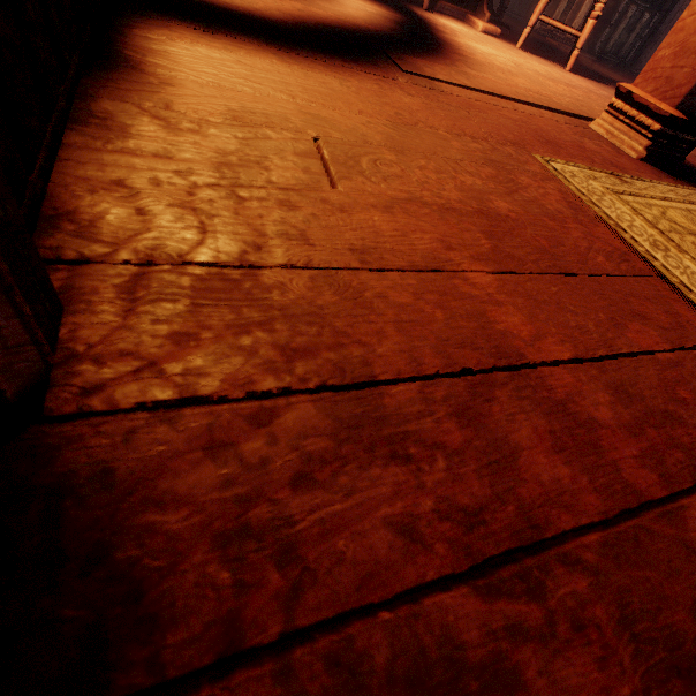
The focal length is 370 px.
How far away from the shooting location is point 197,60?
1.04 meters

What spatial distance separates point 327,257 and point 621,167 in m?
1.66

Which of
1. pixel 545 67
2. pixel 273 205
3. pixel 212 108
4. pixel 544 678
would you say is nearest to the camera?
pixel 544 678

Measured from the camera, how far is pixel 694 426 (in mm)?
600

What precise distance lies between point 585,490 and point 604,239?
33.0 inches

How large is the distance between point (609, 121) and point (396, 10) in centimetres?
179

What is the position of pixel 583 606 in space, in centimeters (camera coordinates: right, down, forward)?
(24, 27, 37)

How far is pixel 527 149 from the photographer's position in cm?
137

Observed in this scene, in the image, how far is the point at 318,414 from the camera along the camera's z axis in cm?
43

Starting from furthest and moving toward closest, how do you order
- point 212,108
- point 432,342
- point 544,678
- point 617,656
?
point 212,108
point 432,342
point 617,656
point 544,678

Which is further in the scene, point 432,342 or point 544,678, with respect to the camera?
point 432,342

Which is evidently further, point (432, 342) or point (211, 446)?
point (432, 342)

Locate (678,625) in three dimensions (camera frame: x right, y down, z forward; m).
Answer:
(0.35, 0.30, 0.38)

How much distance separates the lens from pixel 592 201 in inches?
44.5

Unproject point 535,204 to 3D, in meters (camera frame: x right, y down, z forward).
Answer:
(0.53, -0.40, 1.04)

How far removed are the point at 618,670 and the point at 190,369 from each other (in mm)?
528

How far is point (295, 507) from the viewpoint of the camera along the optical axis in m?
0.36

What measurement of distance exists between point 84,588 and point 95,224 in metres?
0.47

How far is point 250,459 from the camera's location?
38cm

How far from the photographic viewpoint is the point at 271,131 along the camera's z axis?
2.89 feet

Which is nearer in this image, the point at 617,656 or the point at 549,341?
the point at 617,656

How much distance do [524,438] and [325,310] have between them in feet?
1.08

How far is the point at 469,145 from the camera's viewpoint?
3.97 ft
